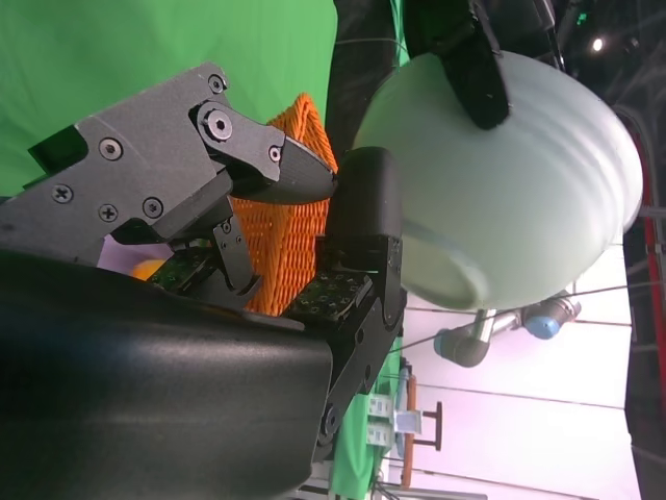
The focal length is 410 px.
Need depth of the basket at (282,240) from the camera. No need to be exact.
336 millimetres
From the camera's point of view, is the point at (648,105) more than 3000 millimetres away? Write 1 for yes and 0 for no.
1
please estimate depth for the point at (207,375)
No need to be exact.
72 millimetres
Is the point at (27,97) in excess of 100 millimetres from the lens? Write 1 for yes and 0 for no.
1
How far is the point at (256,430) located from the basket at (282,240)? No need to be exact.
260 millimetres
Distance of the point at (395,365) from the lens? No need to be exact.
1384 millimetres
